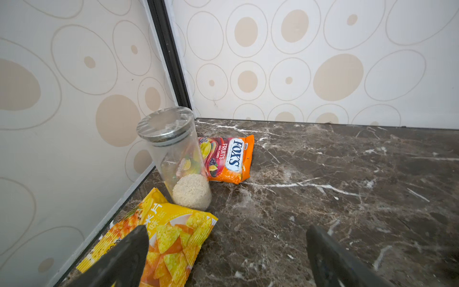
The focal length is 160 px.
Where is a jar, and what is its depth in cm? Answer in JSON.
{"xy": [166, 128], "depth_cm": 18.0}
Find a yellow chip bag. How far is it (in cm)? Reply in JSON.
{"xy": [179, 227], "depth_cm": 21.1}
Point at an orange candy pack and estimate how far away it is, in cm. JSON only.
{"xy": [227, 153], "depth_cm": 32.8}
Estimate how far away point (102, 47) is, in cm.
30.5
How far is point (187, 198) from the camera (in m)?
0.24
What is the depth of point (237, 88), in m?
0.48
